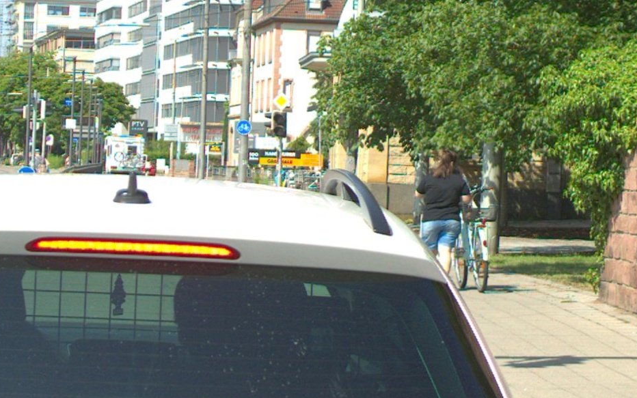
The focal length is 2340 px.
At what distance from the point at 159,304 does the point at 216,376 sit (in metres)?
0.29

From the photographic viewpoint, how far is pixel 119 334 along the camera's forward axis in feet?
12.8

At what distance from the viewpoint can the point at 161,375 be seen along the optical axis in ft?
12.3

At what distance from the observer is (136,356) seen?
3.68 m

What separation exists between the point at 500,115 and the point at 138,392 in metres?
36.2

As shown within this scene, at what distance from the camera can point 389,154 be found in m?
59.0

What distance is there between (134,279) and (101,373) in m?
0.30

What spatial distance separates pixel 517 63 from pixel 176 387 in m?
36.8

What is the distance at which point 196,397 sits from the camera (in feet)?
12.4

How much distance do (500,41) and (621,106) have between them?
56.4ft

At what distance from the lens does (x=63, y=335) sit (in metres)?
3.91

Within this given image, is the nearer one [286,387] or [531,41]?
[286,387]

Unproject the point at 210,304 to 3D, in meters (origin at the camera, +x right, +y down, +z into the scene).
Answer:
(-0.18, 0.18, 3.90)

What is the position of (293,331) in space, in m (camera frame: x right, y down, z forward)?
(-0.04, 0.21, 3.77)

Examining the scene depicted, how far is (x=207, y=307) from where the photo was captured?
154 inches

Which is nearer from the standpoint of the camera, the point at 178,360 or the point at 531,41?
the point at 178,360

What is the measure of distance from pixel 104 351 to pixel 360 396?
42 cm

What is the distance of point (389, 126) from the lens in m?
59.1

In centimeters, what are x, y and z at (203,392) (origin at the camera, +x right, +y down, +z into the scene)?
(-18, 29, 358)

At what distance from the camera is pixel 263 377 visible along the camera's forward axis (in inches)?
154
